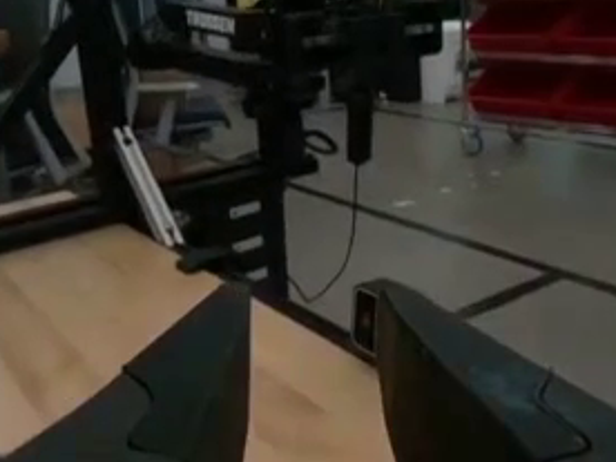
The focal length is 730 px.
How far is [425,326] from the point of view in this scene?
90mm

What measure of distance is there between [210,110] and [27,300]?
9.034 ft

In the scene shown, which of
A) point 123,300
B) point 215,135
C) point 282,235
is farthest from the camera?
point 215,135

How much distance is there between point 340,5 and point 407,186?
296.6 centimetres

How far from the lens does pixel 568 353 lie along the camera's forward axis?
2137 mm

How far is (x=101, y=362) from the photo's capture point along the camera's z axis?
1.692ft

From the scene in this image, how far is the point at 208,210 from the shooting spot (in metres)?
0.886

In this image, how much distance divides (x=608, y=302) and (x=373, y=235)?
1.009 meters

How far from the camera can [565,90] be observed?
144.93 inches

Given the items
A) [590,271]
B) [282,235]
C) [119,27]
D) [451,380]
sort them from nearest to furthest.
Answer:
[451,380] → [119,27] → [282,235] → [590,271]

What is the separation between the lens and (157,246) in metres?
0.738

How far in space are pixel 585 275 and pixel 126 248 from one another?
2.226 m

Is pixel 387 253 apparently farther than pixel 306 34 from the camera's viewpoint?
Yes

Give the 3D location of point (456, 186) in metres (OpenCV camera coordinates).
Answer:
(0.739, -0.229, 3.692)

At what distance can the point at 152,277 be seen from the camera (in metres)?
0.662

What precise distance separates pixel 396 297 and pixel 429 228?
3.095 metres

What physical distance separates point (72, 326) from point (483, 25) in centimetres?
372.7

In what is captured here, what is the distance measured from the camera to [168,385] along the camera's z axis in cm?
7.2

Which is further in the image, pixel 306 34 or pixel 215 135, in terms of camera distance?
pixel 215 135

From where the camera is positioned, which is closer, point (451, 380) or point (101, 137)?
point (451, 380)

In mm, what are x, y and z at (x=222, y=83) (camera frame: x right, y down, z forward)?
(-121, -206, 997)

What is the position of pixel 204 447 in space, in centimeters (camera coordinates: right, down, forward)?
(-0.9, 1.9, 6.2)

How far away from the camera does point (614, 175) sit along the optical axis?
3.763 metres
